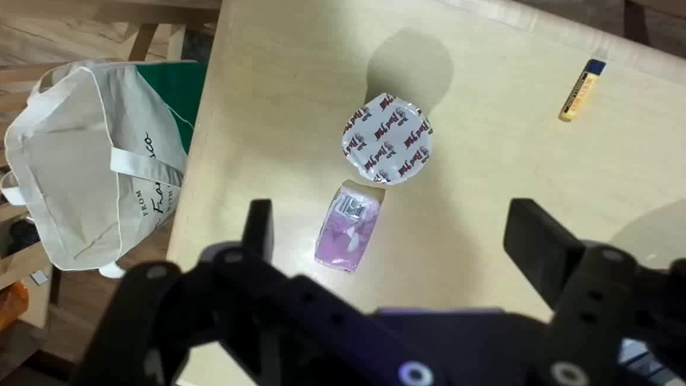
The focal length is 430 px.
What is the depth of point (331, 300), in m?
0.092
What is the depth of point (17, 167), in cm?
65.2
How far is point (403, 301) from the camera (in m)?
0.632
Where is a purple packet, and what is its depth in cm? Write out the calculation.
Position in the image: (354, 208)
Edge pixels: (324, 221), (370, 237)
Size in the image = √((370 − 324)² + (237 − 221)²) = 49 px
True size ≈ 6.5 cm
Distance = focal length × true size / size in the image = 430 × 6.5 / 49 = 57.0 cm
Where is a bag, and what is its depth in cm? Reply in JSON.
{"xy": [121, 190], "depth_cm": 61.8}
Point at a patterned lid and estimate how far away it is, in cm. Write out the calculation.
Position in the image: (388, 128)
Edge pixels: (357, 168), (421, 110)
Size in the image = √((421 − 357)² + (168 − 110)²) = 86 px
True size ≈ 9.3 cm
Distance = focal length × true size / size in the image = 430 × 9.3 / 86 = 46.5 cm
